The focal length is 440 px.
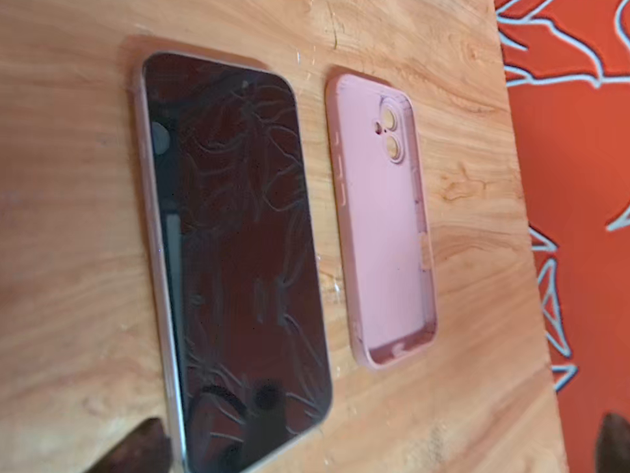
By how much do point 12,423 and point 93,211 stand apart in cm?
5.8

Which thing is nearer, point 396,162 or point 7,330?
point 7,330

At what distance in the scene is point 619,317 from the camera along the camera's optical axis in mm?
460

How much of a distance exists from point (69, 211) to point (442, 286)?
0.231 m

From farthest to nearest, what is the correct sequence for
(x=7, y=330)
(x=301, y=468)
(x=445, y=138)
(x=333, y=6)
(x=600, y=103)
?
(x=600, y=103)
(x=445, y=138)
(x=333, y=6)
(x=301, y=468)
(x=7, y=330)

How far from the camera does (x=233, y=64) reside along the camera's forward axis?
0.184m

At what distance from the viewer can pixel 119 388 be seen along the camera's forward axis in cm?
15.4

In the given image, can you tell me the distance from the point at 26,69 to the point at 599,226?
52.8cm

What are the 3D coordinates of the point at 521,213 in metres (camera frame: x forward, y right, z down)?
(0.437, 0.221, -0.023)

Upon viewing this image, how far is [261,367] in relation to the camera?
0.604 ft

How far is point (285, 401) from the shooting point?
19.0cm

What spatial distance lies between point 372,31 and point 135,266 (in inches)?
7.96

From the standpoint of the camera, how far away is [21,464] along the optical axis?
13.6 cm

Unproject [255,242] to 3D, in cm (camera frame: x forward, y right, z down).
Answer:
(18.7, -2.3, 0.1)

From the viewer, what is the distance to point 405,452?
253 mm

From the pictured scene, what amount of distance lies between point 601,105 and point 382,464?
1.443ft

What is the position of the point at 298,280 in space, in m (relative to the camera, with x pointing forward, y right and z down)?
(0.201, -0.006, 0.017)

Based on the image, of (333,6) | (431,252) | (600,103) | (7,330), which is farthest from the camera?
(600,103)

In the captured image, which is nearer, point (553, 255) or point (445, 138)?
point (445, 138)

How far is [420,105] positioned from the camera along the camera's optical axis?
312 mm

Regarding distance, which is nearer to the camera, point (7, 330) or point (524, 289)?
point (7, 330)

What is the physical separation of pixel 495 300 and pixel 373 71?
210mm

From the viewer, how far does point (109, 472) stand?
83 mm
